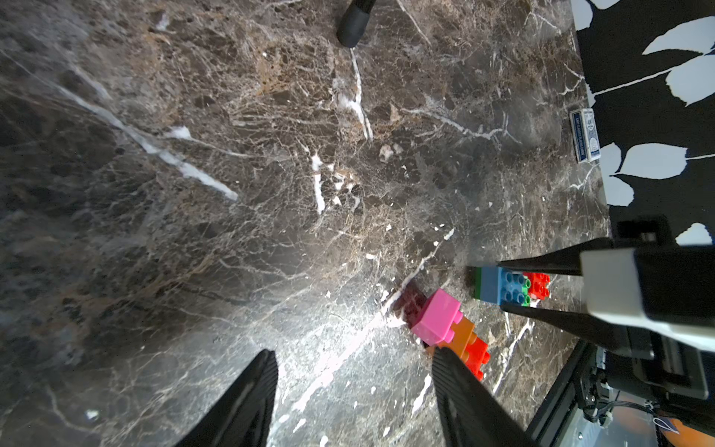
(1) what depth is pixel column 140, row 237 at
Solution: approx. 0.122 m
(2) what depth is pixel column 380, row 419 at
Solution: approx. 0.188 m
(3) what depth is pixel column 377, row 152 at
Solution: approx. 0.208 m
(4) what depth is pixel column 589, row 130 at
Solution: approx. 0.467 m
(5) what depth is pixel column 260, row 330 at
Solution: approx. 0.148 m
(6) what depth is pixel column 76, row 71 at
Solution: approx. 0.114 m
